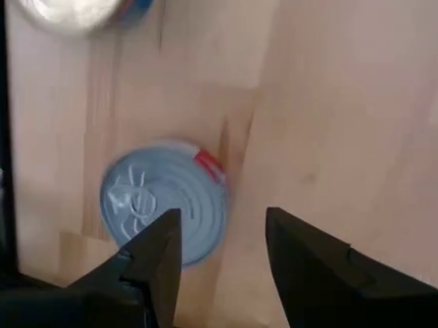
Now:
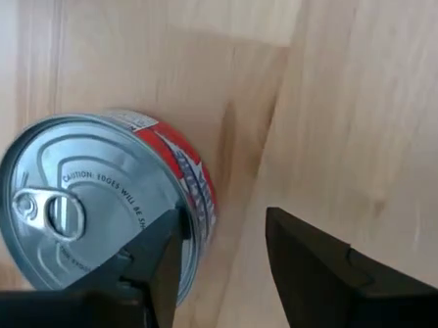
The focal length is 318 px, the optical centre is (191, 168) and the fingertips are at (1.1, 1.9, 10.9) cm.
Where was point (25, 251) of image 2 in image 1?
[113, 222]
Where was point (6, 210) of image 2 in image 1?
[104, 197]
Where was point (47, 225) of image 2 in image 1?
[131, 207]
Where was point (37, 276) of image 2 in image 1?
[117, 237]
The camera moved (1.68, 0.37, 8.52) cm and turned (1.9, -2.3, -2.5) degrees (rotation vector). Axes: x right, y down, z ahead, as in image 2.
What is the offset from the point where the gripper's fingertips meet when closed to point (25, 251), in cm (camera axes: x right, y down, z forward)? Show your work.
Match in image 1: (113, 222)
Lens distortion: small
With the camera's turn undone = (113, 222) rotated by (-1.9, 2.3, 2.5) degrees = (123, 229)
Shift in x = 123 − 25 = 98 px
Pixels from centre = 123 − 191 = -68 px
Depth = (focal length × move right − pixels from centre × move ahead) / shift = (318 × 1.68 − (-68) × 8.52) / 98 = (534.24 − (-579.36)) / 98 = 1113.6 / 98 = 11.4 cm
Right of the camera = (x − centre x) × depth / focal length = (25 − 191) × 11.4 / 318 = -6.0 cm
Down from the camera = (y − centre y) × depth / focal length = (251 − 168) × 11.4 / 318 = 3.0 cm
Offset = (right, down, depth) − fingertips = (-6.0, 3.0, 11.4) − (1.1, 1.9, 10.9) = (-7.1, 1.1, 0.5) cm
Between the fingers? no
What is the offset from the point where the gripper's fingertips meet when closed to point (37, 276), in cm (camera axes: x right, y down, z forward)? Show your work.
Match in image 1: (117, 237)
Lens distortion: small
With the camera's turn undone = (117, 237) rotated by (-1.9, 2.3, 2.5) degrees = (127, 244)
Shift in x = 127 − 37 = 90 px
Pixels from centre = 127 − 191 = -64 px
Depth = (focal length × move right − pixels from centre × move ahead) / shift = (318 × 1.68 − (-64) × 8.52) / 90 = (534.24 − (-545.28)) / 90 = 1079.52 / 90 = 12.0 cm
Right of the camera = (x − centre x) × depth / focal length = (37 − 191) × 12.0 / 318 = -5.8 cm
Down from the camera = (y − centre y) × depth / focal length = (276 − 168) × 12.0 / 318 = 4.1 cm
Offset = (right, down, depth) − fingertips = (-5.8, 4.1, 12.0) − (1.1, 1.9, 10.9) = (-6.9, 2.2, 1.1) cm
Between the fingers? no
